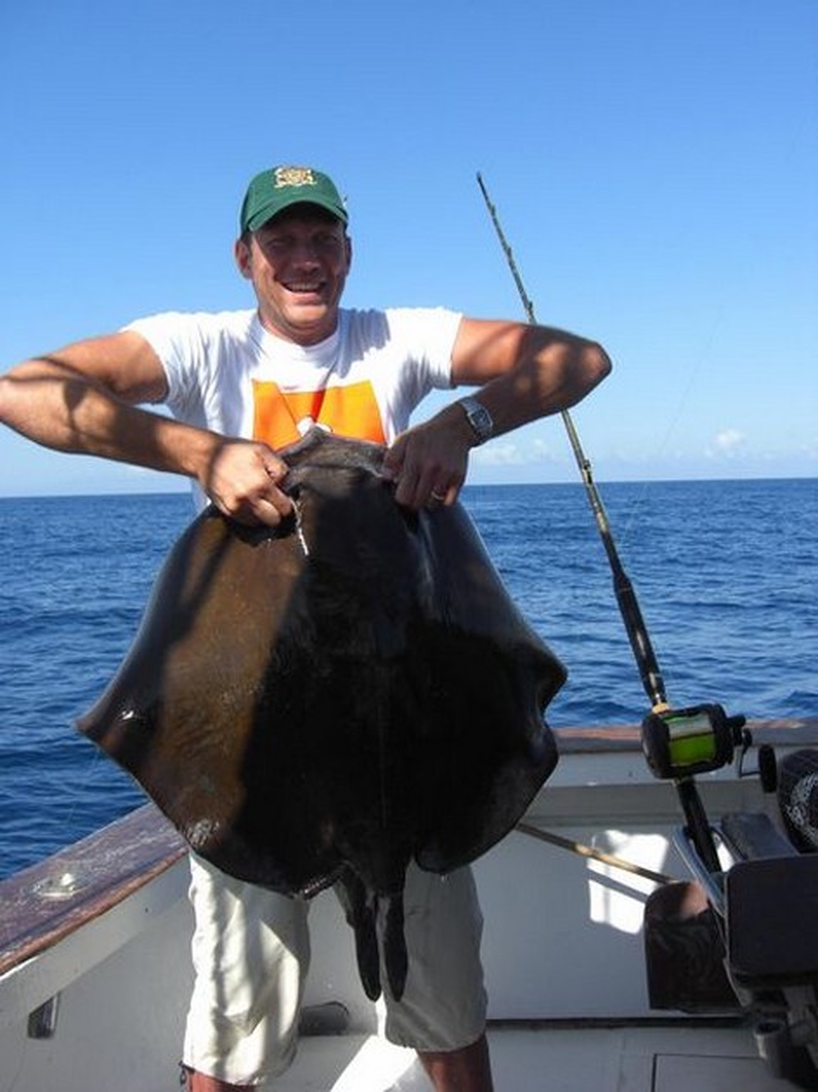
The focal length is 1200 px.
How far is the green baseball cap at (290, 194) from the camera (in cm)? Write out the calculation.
Opposite edges: (239, 215), (345, 205)
Actual size ≈ 16.8 cm
Apparent size = sqrt((345 - 239)^2 + (215 - 205)^2) = 106 px
Depth = focal length * actual size / apparent size = 1200 * 16.8 / 106 = 190.2 cm
